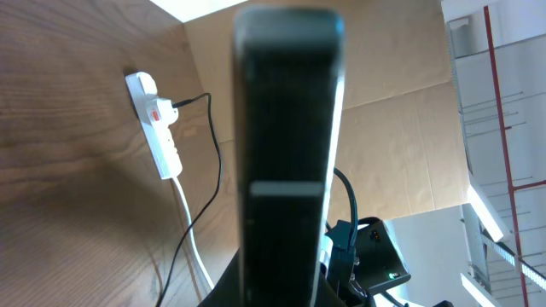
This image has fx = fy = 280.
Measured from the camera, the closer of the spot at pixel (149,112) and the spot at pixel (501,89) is the spot at pixel (149,112).
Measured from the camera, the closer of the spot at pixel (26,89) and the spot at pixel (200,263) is the spot at pixel (26,89).
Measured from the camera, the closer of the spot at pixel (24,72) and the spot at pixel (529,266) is the spot at pixel (24,72).
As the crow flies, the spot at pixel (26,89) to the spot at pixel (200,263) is 0.446 meters.
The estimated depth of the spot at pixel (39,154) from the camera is 0.307 meters.
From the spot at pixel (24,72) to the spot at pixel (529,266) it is 4.541 meters.
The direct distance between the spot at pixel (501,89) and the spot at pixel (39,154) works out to 3.979 meters.
